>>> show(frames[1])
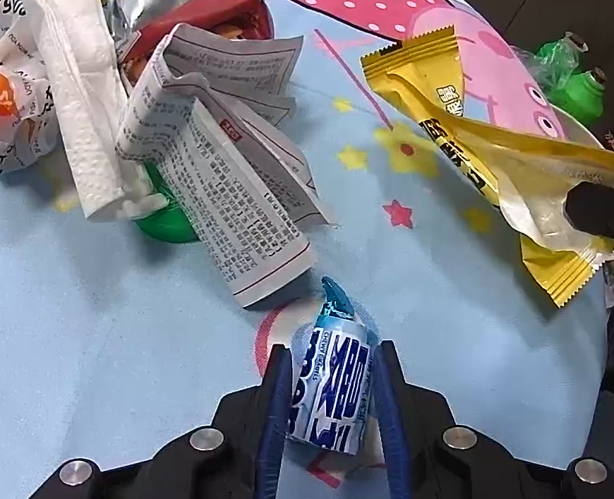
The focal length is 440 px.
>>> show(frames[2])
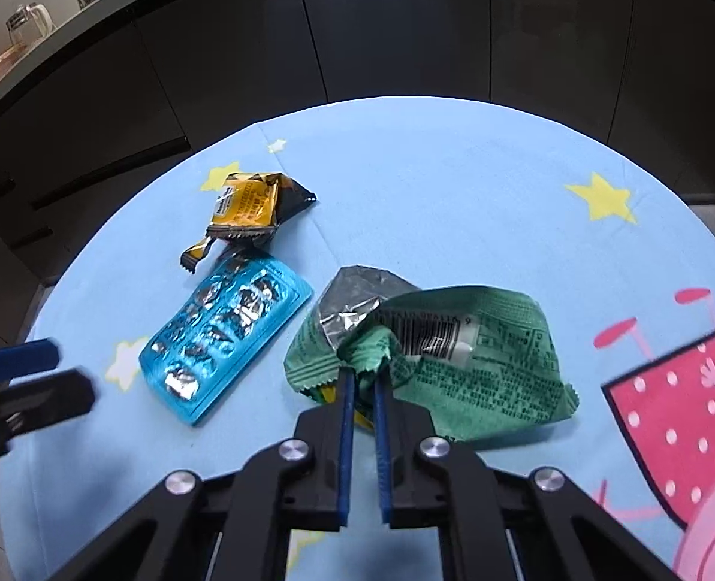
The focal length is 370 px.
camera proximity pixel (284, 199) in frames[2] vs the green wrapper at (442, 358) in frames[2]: the green wrapper at (442, 358) in frames[2]
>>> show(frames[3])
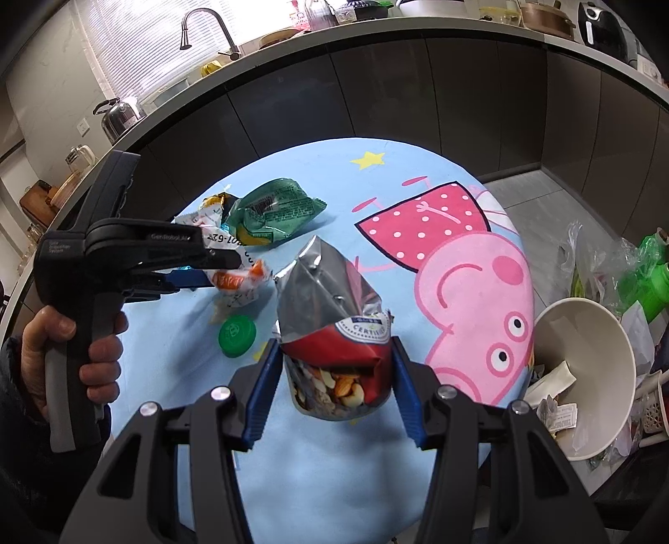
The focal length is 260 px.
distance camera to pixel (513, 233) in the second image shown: 19.9 cm
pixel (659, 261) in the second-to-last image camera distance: 16.7 cm
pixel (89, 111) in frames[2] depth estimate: 62.5 cm
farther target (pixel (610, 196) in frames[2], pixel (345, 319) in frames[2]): pixel (610, 196) in frames[2]
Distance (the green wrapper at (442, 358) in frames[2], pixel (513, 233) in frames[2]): 11.0 cm
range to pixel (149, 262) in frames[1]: 13.9 cm
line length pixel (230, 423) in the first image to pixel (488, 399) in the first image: 9.8 cm
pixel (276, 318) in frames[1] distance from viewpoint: 13.9 cm
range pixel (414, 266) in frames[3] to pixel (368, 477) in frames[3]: 16.0 cm
